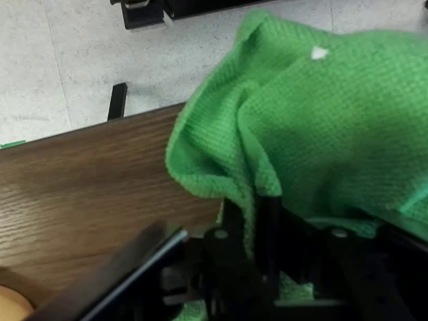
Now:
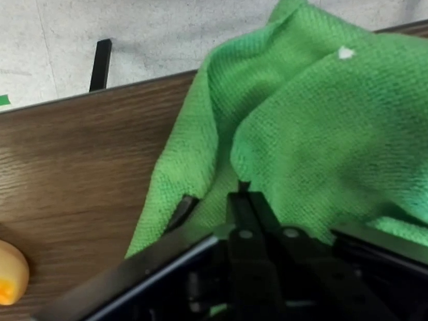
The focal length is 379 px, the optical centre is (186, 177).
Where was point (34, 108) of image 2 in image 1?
[44, 141]
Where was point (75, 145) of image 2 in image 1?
[88, 179]
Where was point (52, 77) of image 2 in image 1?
[69, 121]
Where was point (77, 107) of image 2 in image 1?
[90, 138]
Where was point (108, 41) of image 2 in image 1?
[123, 85]
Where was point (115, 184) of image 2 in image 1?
[131, 222]
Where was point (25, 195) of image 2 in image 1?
[33, 236]
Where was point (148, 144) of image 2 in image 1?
[167, 176]
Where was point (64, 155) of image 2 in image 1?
[76, 191]
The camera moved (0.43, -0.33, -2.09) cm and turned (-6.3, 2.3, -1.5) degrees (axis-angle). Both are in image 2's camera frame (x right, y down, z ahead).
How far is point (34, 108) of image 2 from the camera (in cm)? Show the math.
Match in image 1: (44, 141)
Lens distortion: small
Without the rotation = (44, 141) rotated by (6.3, -2.3, 1.5) degrees = (25, 93)
Shift in y = 93 - 108 = -15 px
Pixels from centre = 93 - 177 = -84 px
Depth = (focal length * move down - pixels from centre * move ahead) / shift = (379 * (-0.33) - (-84) * (-2.09)) / (-15) = (-125.07 - 175.56) / (-15) = -300.63 / (-15) = 20.0 cm
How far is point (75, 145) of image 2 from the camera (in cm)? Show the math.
Match in image 1: (88, 179)
Lens distortion: small
Without the rotation = (88, 179) rotated by (6.3, -2.3, 1.5) degrees = (71, 134)
Shift in y = 134 - 145 = -11 px
Pixels from centre = 134 - 177 = -43 px
Depth = (focal length * move down - pixels from centre * move ahead) / shift = (379 * (-0.33) - (-43) * (-2.09)) / (-11) = (-125.07 - 89.87) / (-11) = -214.94 / (-11) = 19.5 cm
